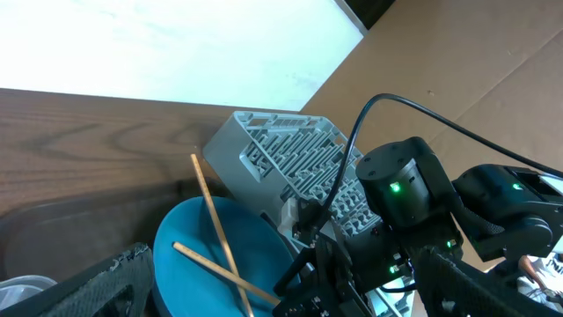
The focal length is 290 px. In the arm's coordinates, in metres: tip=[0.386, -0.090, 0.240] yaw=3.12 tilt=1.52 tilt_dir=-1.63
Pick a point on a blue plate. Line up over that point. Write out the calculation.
Blue plate: at (194, 293)
Spot straight below the gripper: below the picture
Offset right in the picture ≈ 0.053 m
Offset up in the picture ≈ 0.143 m
Picture right, in the arm's axes = (cos(yaw), sin(yaw)) = (cos(3.12), sin(3.12)) = (-1.000, 0.022)
Picture up, in the arm's axes = (-sin(yaw), cos(yaw)) = (-0.022, -1.000)
Move = offset right × picture right + offset up × picture up = 0.053 × (-1.000, 0.022) + 0.143 × (-0.022, -1.000) = (-0.056, -0.142) m
Target = tip + move = (0.386, -0.090) + (-0.056, -0.142) = (0.330, -0.232) m
Distance to move = √((-0.056)² + (-0.142)²) = 0.153 m
Lined up before the move (within 0.02 m)? 0.153 ≥ 0.02, so no
